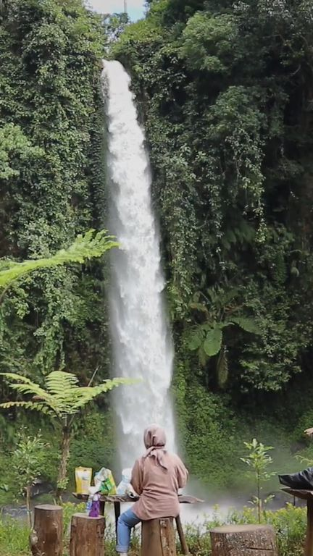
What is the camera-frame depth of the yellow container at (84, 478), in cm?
525.0
